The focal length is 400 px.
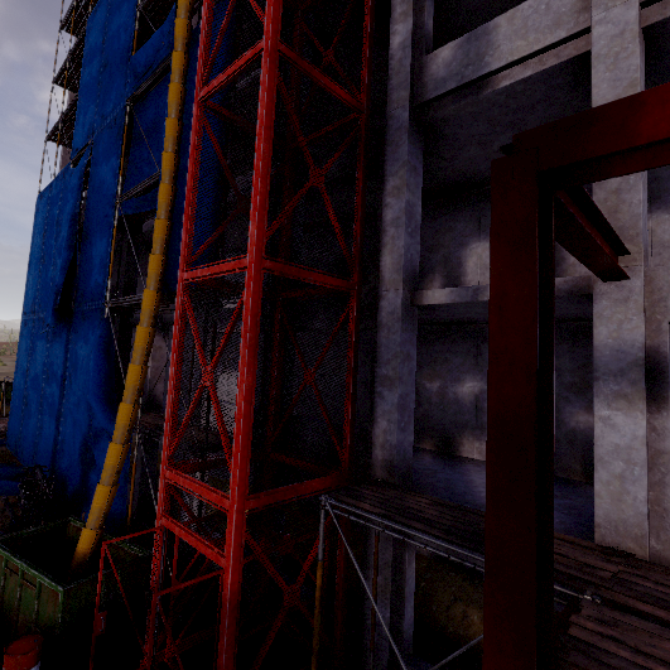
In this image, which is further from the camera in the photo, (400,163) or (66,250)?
(66,250)

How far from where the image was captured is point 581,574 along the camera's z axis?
4.43 m

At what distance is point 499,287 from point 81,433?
1751cm

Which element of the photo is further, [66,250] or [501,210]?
[66,250]

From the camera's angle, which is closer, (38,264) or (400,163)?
(400,163)

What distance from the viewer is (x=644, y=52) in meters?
5.89

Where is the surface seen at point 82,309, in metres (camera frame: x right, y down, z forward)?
(-10.49, -1.09, 17.45)

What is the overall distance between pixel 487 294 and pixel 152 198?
41.5ft

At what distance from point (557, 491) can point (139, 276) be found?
2895 cm

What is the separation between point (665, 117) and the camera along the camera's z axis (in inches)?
84.5

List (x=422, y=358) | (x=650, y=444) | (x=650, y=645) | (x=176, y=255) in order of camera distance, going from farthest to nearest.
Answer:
(x=422, y=358)
(x=176, y=255)
(x=650, y=444)
(x=650, y=645)

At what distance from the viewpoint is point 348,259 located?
334 inches

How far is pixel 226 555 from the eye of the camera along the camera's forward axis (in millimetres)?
6594

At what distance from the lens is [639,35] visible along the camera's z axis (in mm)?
5495

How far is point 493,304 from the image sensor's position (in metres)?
2.77

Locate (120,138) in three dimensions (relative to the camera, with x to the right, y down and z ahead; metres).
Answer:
(-8.35, -7.74, 16.05)

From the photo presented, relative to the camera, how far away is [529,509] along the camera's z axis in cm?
252

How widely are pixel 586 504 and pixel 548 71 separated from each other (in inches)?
314

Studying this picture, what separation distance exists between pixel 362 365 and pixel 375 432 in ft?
19.4

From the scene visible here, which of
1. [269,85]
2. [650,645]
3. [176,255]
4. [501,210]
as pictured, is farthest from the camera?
[176,255]

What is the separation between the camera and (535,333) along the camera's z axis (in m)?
2.56

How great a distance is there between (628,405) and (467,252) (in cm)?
716

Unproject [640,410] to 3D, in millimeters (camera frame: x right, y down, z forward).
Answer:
(4076, 1003, 5200)
